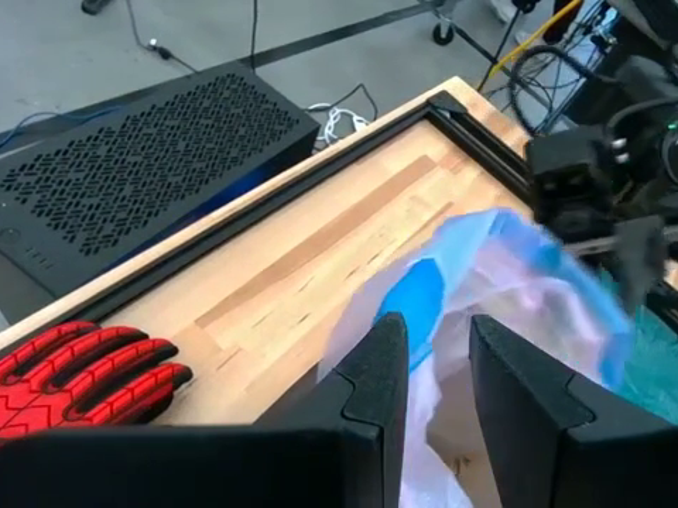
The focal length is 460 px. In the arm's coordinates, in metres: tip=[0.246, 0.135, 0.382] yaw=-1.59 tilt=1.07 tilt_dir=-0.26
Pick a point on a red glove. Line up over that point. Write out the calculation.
Red glove: at (61, 380)
Where the gripper would land: below the image
Gap right in the image ≈ -0.160 m
Gap up in the image ≈ 0.092 m
Image right, in the arm's axes = (cos(yaw), sin(yaw)) = (cos(-1.59), sin(-1.59)) = (-0.019, -1.000)
Image up, in the arm's axes = (-sin(yaw), cos(yaw)) = (1.000, -0.019)
Move = gap right × image right + gap up × image up = -0.160 × (-0.019, -1.000) + 0.092 × (1.000, -0.019) = (0.095, 0.158) m
Goal = tip + move = (0.246, 0.135) + (0.095, 0.158) = (0.341, 0.293) m
Distance to move = √(0.095² + 0.158²) = 0.184 m
Lined up before the move (within 0.02 m)? 0.184 ≥ 0.02, so no
